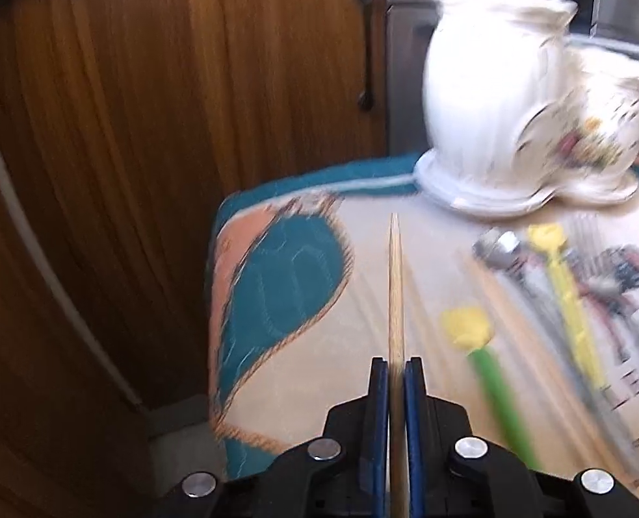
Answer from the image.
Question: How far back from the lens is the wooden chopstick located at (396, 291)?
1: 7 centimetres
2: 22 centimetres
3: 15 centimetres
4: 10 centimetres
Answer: 3: 15 centimetres

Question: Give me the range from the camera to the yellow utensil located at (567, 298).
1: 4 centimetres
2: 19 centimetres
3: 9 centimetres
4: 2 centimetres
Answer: 2: 19 centimetres

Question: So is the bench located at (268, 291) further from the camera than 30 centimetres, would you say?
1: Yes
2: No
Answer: 2: No

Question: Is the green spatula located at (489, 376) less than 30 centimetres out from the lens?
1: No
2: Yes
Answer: 2: Yes

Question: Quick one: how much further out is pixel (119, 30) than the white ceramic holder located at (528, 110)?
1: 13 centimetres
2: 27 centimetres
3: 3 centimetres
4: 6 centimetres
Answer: 1: 13 centimetres

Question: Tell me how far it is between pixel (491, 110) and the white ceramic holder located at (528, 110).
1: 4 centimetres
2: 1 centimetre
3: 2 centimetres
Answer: 3: 2 centimetres

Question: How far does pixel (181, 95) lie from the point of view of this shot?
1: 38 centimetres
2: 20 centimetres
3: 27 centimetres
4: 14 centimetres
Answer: 1: 38 centimetres

